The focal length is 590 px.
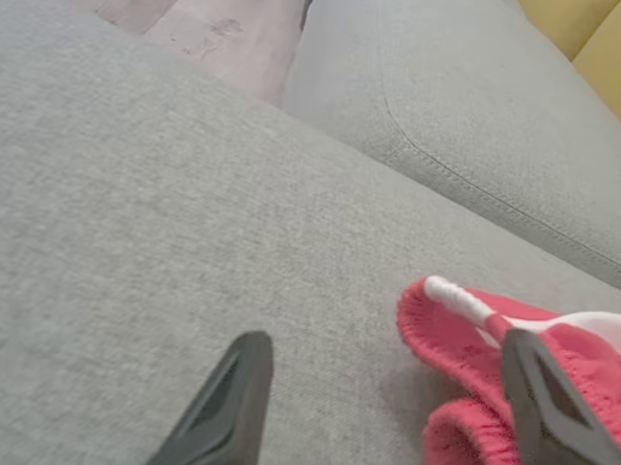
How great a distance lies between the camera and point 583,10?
4.970ft

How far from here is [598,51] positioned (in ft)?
4.525

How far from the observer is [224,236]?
0.600ft

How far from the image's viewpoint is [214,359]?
0.469ft

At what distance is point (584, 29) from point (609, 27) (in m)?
0.122

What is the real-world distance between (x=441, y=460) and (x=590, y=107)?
0.818m

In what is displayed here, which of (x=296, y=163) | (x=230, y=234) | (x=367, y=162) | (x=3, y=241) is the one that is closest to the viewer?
(x=3, y=241)

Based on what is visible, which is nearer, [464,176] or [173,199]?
[173,199]

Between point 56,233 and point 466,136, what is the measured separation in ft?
1.364

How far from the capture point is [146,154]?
7.86 inches

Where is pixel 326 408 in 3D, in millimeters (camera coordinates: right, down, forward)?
(4, 45, 146)

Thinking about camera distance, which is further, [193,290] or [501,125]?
[501,125]

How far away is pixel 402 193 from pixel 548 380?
19.9cm

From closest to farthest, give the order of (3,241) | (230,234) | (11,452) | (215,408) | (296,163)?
(215,408) < (11,452) < (3,241) < (230,234) < (296,163)

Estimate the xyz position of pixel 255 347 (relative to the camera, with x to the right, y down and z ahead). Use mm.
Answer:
(-9, 19, 99)

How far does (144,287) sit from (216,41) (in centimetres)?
124.7

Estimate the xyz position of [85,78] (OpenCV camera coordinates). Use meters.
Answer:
(-0.077, -0.052, 0.221)

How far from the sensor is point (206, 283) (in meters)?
0.163

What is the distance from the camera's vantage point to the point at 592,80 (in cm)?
134.2

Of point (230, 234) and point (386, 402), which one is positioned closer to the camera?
point (386, 402)

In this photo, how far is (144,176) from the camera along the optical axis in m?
0.190

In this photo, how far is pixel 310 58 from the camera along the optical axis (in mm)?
861

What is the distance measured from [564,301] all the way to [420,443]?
0.156m
